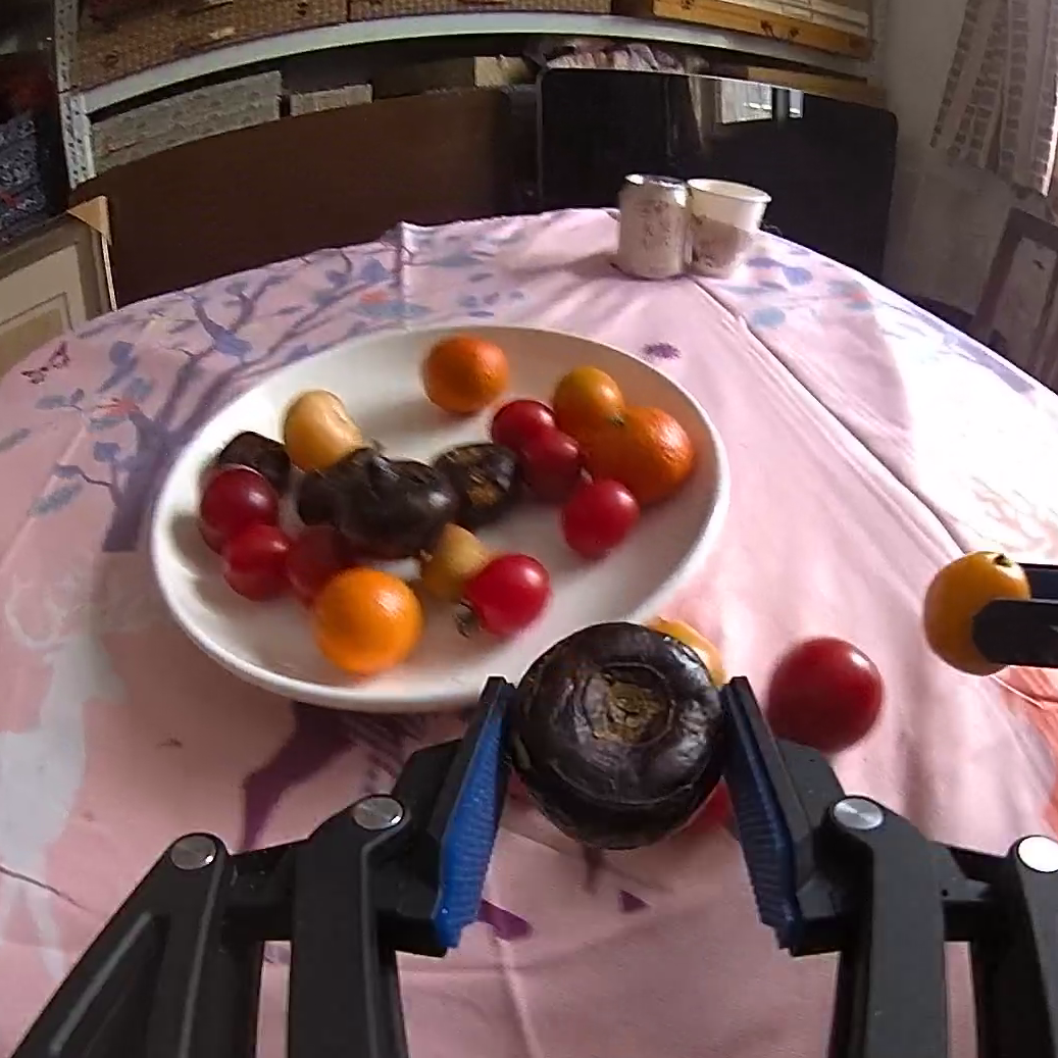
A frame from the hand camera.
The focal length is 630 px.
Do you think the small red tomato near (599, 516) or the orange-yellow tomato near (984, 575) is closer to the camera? The orange-yellow tomato.
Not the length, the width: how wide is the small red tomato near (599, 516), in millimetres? Around 32 millimetres.
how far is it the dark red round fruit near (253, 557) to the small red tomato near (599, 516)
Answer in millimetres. Around 139 millimetres.
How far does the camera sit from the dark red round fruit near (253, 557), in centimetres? Around 21.6 centimetres.
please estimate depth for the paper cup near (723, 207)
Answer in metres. Around 0.500 metres.
